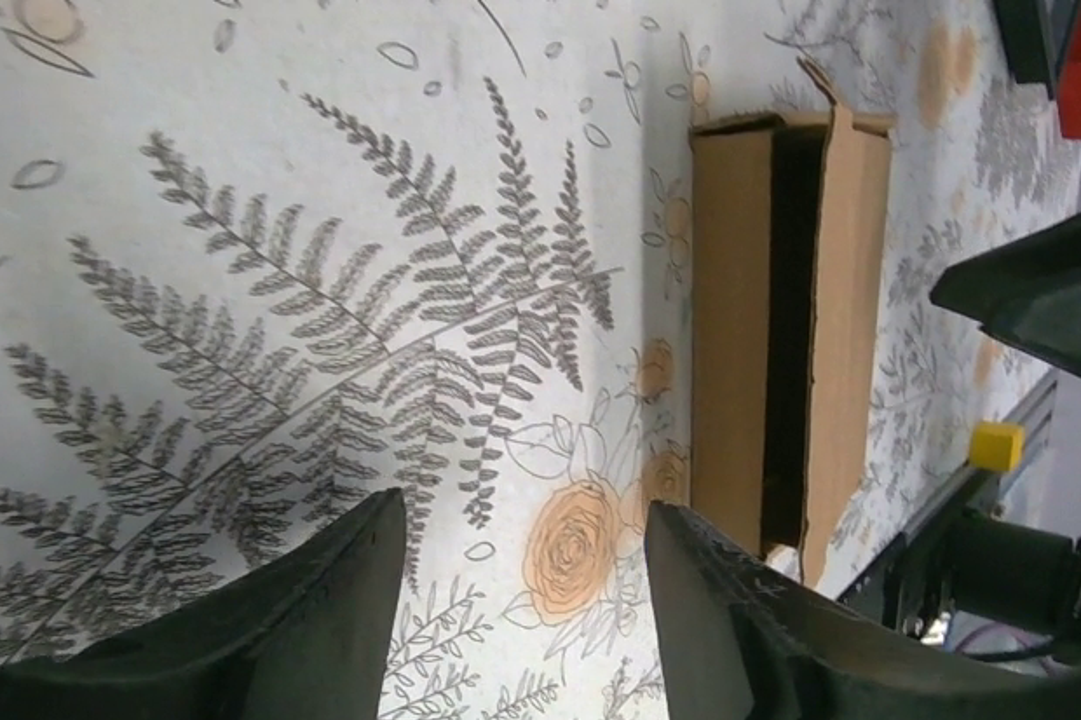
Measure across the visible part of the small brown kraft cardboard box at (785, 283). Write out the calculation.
True size ≈ 12.9 cm
Edges: (774, 546), (793, 114)
Size in the image = √((793 - 774)² + (546 - 114)²) = 432 px
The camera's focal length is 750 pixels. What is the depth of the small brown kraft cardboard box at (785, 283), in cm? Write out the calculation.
Depth = focal length · true size / size in the image = 750 · 12.9 / 432 = 22.4 cm
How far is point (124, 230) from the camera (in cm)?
11.4
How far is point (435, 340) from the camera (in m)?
0.16
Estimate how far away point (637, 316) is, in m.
0.21
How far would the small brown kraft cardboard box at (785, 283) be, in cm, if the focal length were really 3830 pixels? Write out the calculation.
Depth = focal length · true size / size in the image = 3830 · 12.9 / 432 = 114.4 cm
